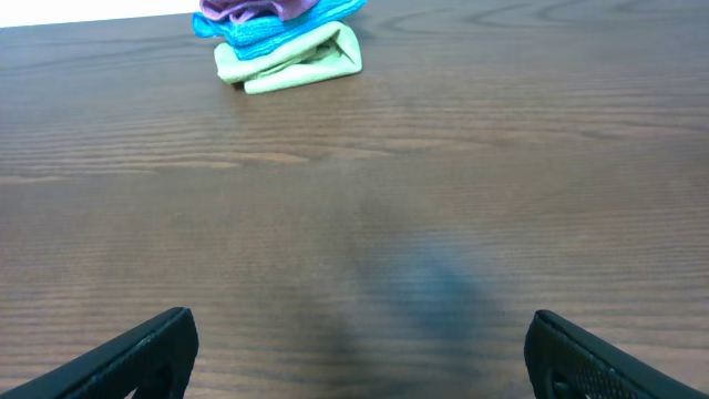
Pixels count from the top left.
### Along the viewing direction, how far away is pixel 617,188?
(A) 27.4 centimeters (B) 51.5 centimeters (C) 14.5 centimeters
A

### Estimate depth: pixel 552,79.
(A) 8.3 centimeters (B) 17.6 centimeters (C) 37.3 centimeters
C

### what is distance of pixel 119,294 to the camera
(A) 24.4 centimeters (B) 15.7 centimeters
A

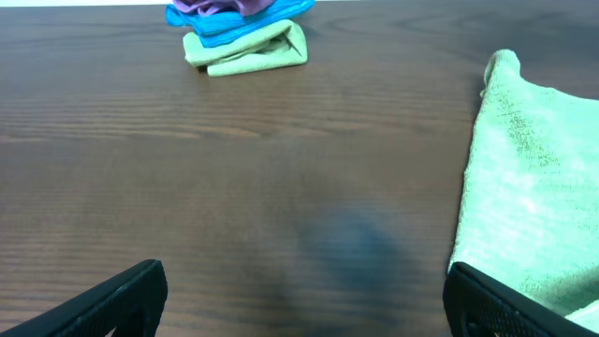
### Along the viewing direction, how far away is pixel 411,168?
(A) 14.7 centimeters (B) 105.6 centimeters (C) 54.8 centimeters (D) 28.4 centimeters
D

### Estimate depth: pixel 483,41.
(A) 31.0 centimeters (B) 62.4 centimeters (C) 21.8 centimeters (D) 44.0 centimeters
D

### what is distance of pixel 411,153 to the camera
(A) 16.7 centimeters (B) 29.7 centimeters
B

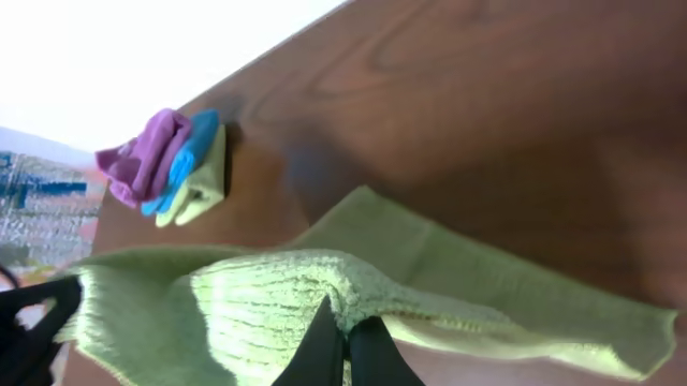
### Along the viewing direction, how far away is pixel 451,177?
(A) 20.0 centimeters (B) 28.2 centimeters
B

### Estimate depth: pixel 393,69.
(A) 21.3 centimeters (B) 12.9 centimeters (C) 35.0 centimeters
C

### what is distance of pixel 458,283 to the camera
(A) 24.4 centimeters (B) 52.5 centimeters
A

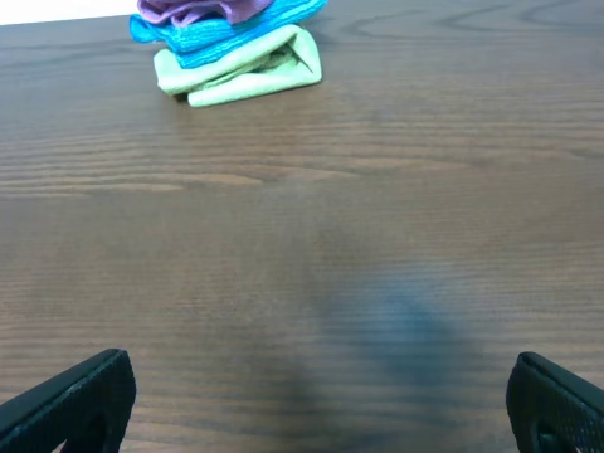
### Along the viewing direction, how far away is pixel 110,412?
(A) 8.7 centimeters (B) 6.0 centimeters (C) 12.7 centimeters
A

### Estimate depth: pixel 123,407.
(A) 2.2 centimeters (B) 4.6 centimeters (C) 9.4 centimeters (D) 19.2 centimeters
C

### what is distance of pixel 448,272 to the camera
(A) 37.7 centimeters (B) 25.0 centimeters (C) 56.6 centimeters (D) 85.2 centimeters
B

